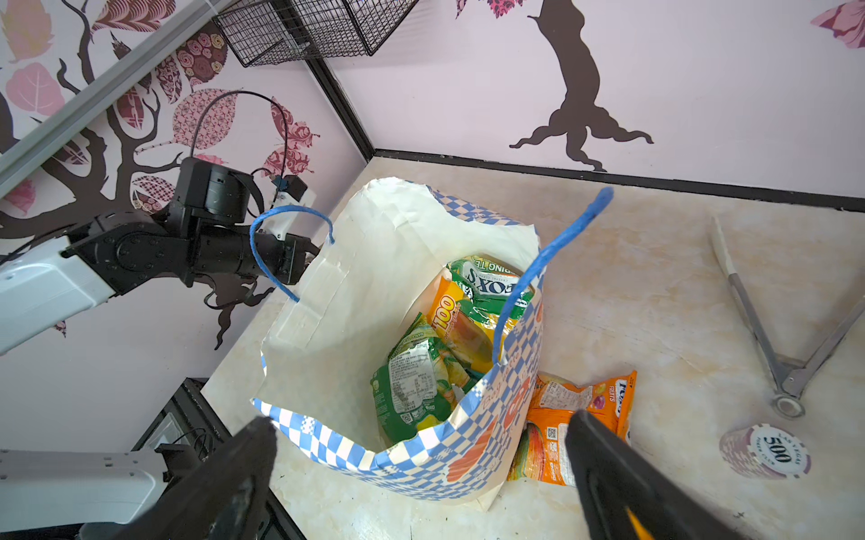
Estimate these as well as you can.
Identify whether the poker chip near (x=766, y=451) is left or right of the gripper in the image. Format: JSON
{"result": "right"}
In a straight line, how far is the paper bag near (x=328, y=290) from the fingertips (inches)? Format: JSON
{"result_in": 11.5}
What's the vertical misalignment between the gripper heading and the poker chip near (x=766, y=451), seen in the wrist cam (inches)? Format: JSON Use signs: + is up.
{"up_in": -7.1}
